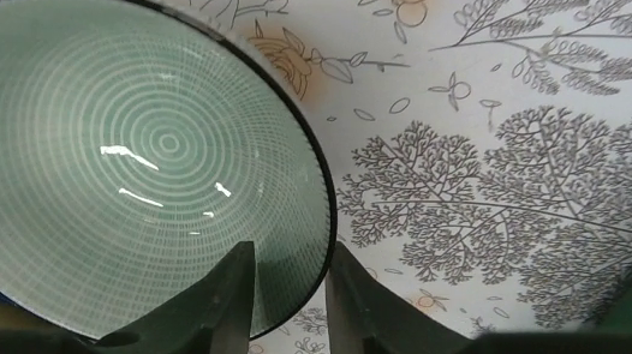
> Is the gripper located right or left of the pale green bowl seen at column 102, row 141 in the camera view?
right
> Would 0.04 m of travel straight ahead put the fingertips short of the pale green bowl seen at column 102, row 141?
No
